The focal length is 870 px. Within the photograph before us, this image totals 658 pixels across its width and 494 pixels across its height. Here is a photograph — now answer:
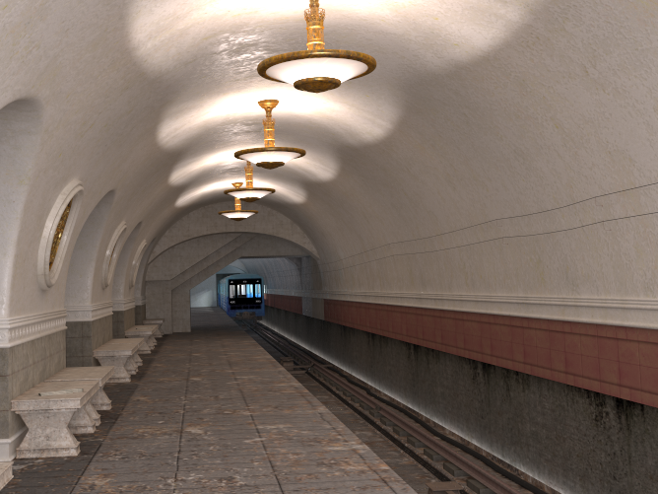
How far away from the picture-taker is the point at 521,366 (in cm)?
1095

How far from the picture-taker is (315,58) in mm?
6932

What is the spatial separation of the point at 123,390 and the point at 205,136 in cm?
420

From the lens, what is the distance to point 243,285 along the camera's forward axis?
1950 inches

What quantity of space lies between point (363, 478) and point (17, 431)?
331cm

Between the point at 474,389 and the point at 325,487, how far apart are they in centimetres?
719

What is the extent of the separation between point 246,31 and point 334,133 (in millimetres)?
5325

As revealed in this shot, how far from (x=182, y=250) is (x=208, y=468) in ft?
66.7

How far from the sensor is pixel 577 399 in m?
9.65

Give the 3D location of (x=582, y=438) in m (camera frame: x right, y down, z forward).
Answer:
(2.67, 2.01, 9.57)

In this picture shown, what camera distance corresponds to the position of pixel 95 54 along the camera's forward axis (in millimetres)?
6655

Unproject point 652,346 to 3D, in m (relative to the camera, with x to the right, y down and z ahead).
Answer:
(2.79, 0.86, 7.86)

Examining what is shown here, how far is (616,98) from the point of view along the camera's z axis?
7.15m

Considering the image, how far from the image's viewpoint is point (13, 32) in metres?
4.97

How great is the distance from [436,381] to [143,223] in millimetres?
7310

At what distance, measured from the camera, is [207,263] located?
27785 millimetres

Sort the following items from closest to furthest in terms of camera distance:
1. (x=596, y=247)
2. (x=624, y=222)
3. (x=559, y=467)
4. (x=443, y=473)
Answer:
1. (x=624, y=222)
2. (x=596, y=247)
3. (x=559, y=467)
4. (x=443, y=473)

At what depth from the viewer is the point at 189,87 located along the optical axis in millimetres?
9975

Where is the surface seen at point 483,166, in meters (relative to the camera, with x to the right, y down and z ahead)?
(1.83, -0.97, 10.56)

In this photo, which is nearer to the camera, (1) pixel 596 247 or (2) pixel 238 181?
(1) pixel 596 247

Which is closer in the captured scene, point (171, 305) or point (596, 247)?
point (596, 247)

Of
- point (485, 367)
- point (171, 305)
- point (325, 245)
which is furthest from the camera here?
point (171, 305)

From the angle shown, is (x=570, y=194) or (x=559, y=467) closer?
(x=570, y=194)
